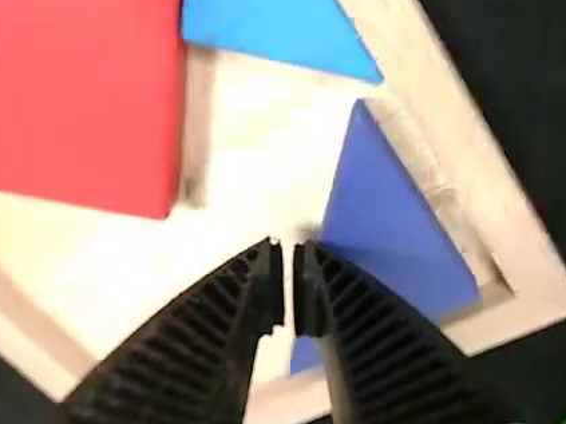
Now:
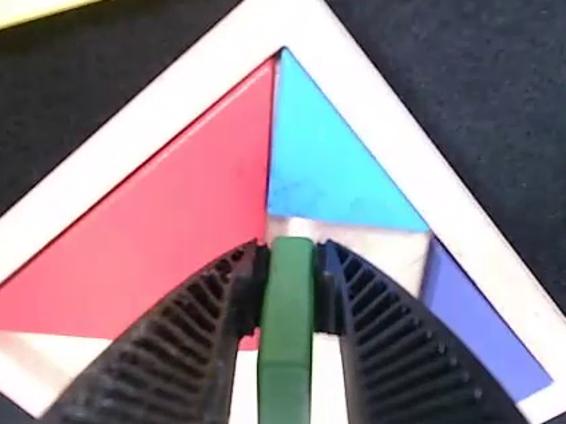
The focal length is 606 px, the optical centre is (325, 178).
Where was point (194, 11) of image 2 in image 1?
out of view
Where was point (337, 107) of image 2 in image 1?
out of view
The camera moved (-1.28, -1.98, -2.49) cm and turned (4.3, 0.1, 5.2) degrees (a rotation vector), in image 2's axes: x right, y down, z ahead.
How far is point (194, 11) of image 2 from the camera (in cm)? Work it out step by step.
Match in image 1: out of view, so can't triangulate
Depth by eye: about 12.1 cm
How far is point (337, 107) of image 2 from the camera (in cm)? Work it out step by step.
Match in image 1: out of view, so can't triangulate
Depth by eye: about 12.6 cm
